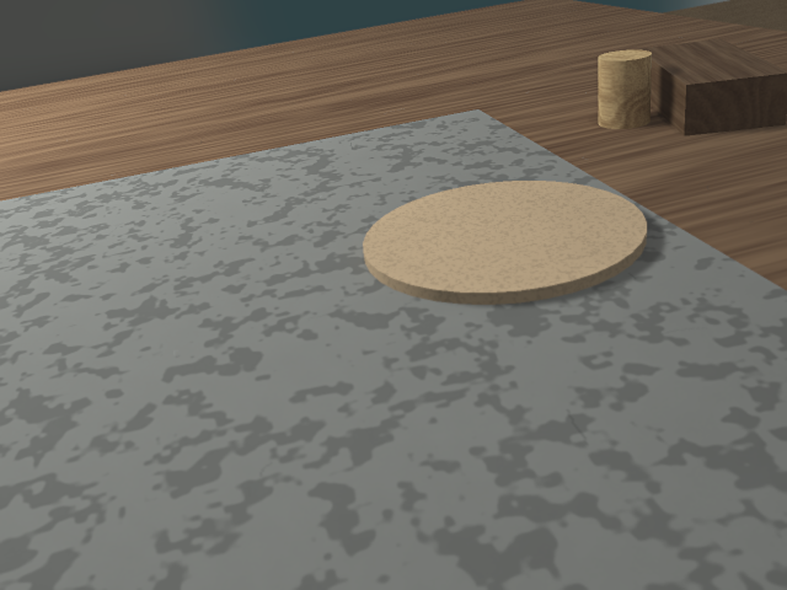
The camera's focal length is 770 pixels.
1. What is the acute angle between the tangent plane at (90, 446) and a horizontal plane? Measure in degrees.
0
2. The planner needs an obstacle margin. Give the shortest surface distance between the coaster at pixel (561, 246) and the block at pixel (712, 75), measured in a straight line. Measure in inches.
3.4
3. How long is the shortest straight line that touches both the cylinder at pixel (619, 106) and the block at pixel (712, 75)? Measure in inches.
0.3
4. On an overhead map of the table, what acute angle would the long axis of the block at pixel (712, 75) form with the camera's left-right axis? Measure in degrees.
88
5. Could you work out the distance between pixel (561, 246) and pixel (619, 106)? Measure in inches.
5.8
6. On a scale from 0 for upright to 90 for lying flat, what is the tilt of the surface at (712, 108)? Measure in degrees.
0
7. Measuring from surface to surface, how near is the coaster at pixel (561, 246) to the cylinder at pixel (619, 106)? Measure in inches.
3.5
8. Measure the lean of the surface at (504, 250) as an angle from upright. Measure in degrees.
90
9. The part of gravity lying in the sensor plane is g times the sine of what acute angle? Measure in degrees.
63
